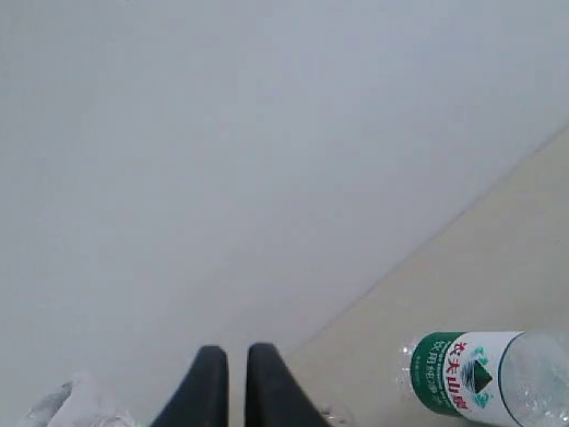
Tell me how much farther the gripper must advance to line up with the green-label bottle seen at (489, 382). 0.190 m
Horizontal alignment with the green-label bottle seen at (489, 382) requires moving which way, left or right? Right
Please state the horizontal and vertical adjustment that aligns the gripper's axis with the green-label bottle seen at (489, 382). 0.165 m to the right / 0.135 m down
